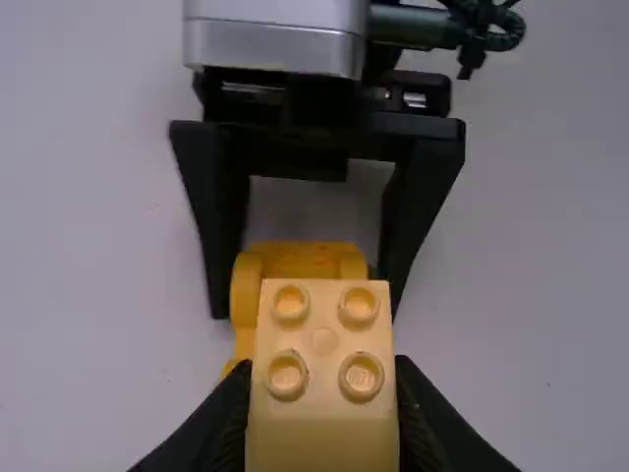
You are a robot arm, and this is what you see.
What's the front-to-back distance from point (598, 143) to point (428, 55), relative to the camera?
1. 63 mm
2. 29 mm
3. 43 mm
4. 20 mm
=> 3
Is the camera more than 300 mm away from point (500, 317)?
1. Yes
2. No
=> 2
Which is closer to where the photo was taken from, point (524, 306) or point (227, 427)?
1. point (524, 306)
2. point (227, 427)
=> 2
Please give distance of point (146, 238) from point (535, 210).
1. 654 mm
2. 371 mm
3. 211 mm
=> 3
